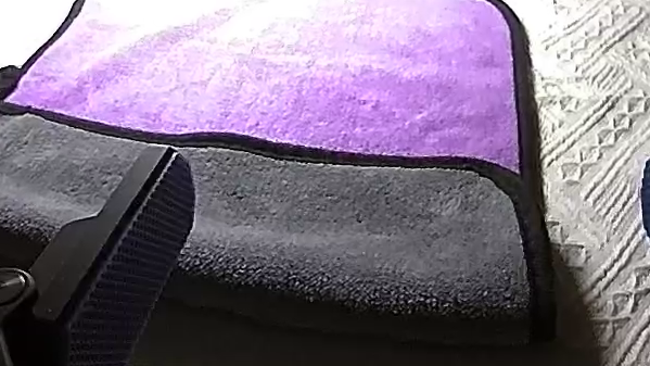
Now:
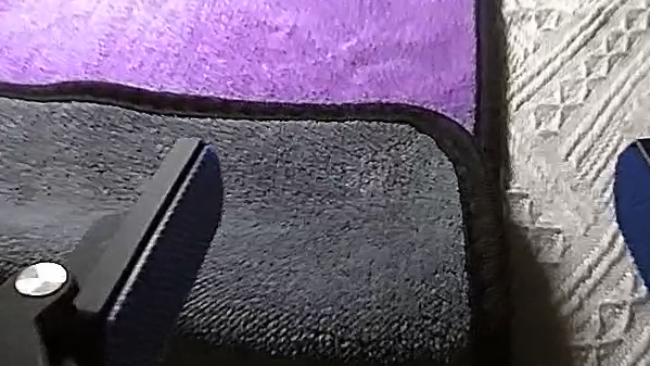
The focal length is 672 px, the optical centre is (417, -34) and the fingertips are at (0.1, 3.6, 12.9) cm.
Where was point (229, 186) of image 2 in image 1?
[344, 210]
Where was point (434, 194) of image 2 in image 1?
[496, 214]
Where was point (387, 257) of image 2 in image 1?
[469, 252]
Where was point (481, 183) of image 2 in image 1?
[529, 208]
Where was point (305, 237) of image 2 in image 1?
[406, 241]
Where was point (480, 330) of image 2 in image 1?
[535, 299]
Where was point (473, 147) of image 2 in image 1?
[521, 186]
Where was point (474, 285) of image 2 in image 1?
[530, 269]
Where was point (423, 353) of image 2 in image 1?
[499, 310]
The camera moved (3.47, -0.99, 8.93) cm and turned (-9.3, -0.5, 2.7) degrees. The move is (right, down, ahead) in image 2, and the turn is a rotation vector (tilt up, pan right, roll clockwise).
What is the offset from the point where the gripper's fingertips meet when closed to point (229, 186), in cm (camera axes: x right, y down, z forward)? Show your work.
Same point in image 1: (344, 210)
Lens distortion: large, but it mostly cancels out here
Without the rotation = (344, 210) rotated by (9.3, 0.5, -2.7) degrees = (362, 95)
Disparity in x = 362 − 229 = 133 px
Pixels from centre = 362 − 417 = -55 px
Depth = (focal length × move right − pixels from centre × move ahead) ÷ disparity = (672 × 3.47 − (-55) × 8.93) ÷ 133 = (2331.84 − (-491.15)) ÷ 133 = 2822.99 ÷ 133 = 21.2 cm
Right of the camera ≈ -6.4 cm
Down from the camera ≈ 7.4 cm
From the fingertips = (right, down, depth) − fingertips = (-6.4, 7.4, 21.2) − (0.1, 3.6, 12.9) = (-6.5, 3.8, 8.3) cm
Would closing now pinch that exact spot? no
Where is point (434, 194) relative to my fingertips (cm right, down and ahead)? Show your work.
Same point in image 1: (496, 214)
Lens distortion: too large to triangulate
Estimated depth ≈ 19.4 cm
Right of the camera ≈ 0.5 cm
Down from the camera ≈ 6.9 cm
From the fingertips = (right, down, depth) − fingertips = (0.5, 6.9, 19.4) − (0.1, 3.6, 12.9) = (0.4, 3.3, 6.5) cm
Would closing now pinch that exact spot? no
